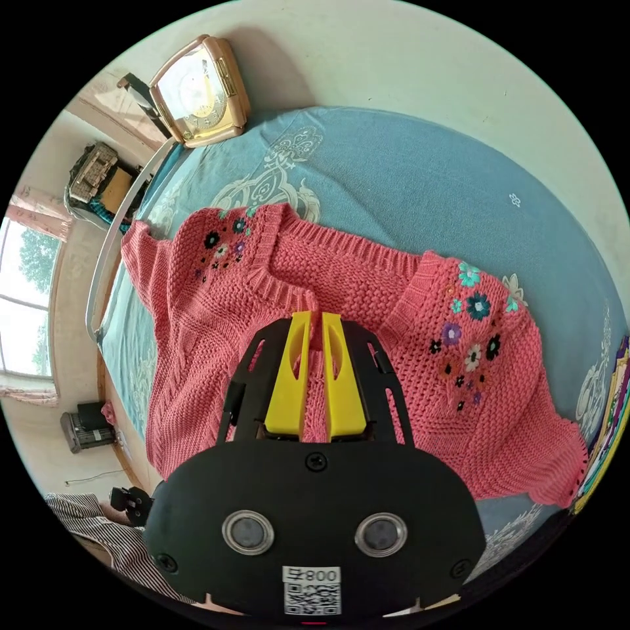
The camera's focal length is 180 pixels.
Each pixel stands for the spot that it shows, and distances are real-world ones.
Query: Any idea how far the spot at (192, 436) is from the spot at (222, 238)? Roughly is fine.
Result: They're about 32 cm apart.
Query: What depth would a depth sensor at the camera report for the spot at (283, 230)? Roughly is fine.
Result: The spot at (283, 230) sits about 22 cm away.
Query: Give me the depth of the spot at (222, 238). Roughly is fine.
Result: The depth is 23 cm.
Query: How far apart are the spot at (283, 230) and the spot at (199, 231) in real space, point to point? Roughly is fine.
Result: 13 cm
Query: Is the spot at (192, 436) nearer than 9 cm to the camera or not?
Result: No.
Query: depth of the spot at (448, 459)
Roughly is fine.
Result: About 13 cm from the camera.
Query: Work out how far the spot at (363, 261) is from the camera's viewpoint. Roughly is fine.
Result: 18 cm or so.
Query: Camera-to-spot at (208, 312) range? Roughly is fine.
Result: Depth: 23 cm.
